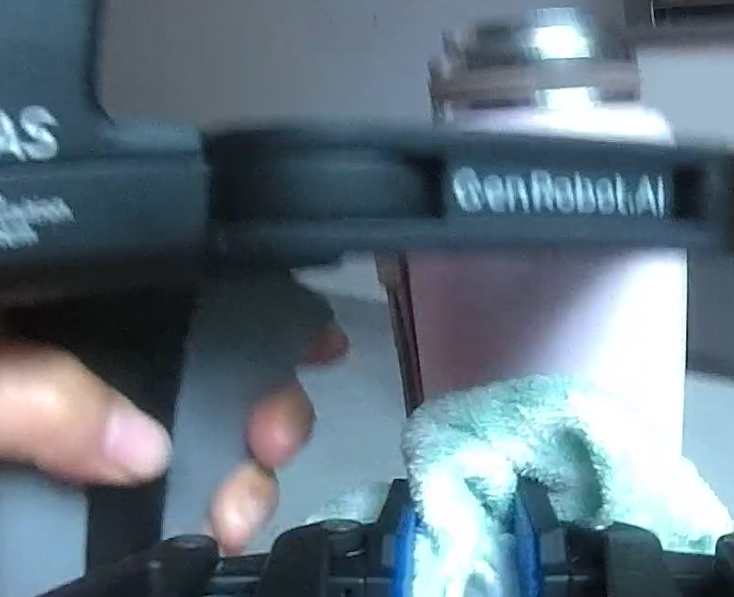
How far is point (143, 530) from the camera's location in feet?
0.441

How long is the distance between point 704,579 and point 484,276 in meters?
0.106

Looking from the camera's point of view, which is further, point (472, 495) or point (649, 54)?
point (649, 54)

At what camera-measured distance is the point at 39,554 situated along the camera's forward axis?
0.128 m

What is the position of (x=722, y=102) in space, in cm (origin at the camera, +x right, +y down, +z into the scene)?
(40.5, -23.4, 69.9)

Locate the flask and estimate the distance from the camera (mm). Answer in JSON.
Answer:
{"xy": [549, 304], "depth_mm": 169}

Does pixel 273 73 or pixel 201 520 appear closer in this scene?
pixel 201 520

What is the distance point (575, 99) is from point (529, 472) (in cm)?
10.3

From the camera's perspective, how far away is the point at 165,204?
0.093 meters

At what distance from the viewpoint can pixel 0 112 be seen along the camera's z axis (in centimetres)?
8.4

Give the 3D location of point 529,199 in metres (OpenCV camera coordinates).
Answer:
(0.025, -0.016, 0.104)

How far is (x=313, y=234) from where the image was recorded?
10.0 cm

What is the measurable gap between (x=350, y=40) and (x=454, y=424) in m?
2.179

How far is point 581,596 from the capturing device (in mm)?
86

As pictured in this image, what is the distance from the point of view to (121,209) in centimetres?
9.1

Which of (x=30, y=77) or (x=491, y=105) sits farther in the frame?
(x=491, y=105)

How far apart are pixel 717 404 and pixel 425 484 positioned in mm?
310

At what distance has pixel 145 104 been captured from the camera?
3.465 meters

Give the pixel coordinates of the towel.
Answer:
[512,480]
